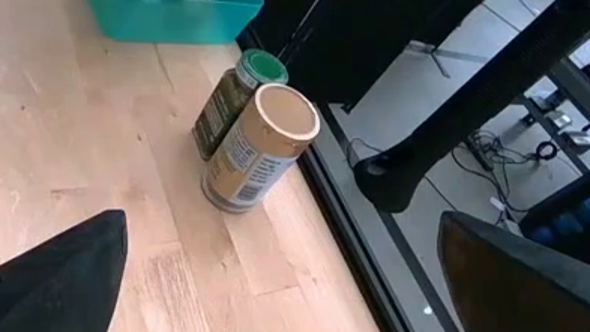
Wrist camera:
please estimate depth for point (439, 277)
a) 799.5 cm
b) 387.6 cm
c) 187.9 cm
c) 187.9 cm
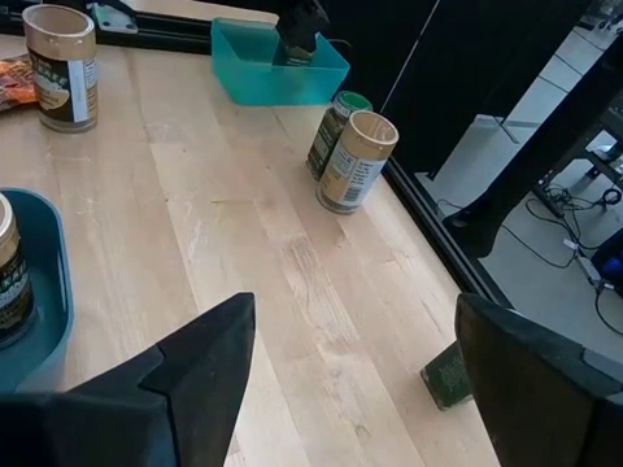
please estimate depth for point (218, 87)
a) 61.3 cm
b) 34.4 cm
a) 61.3 cm
